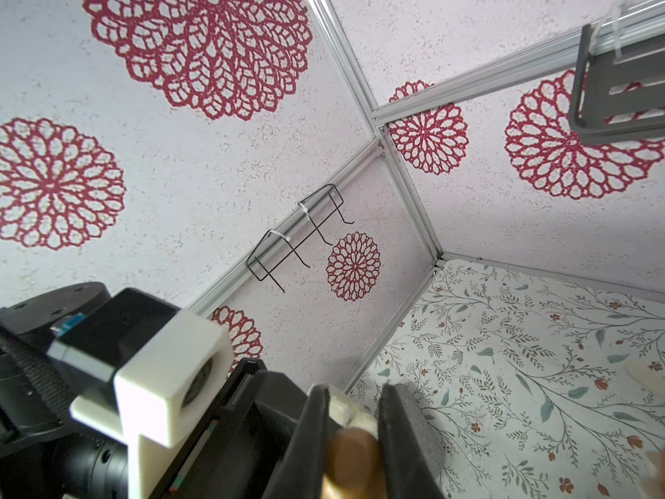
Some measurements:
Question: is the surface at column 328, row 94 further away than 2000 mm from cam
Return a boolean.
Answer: false

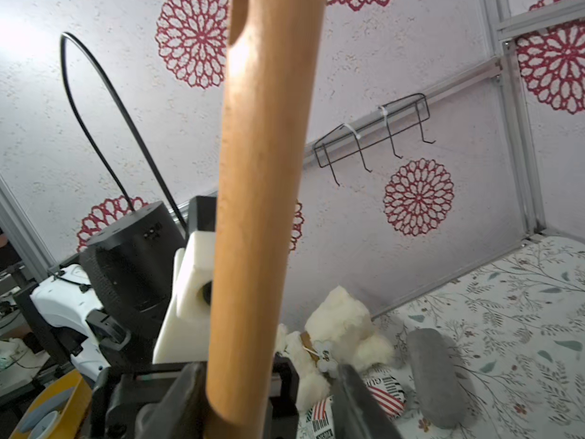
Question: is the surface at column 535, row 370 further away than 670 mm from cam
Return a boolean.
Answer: false

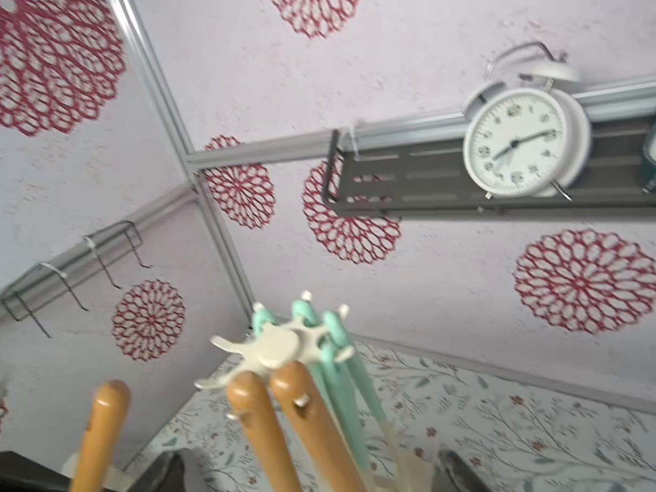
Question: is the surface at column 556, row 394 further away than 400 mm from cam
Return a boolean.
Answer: true

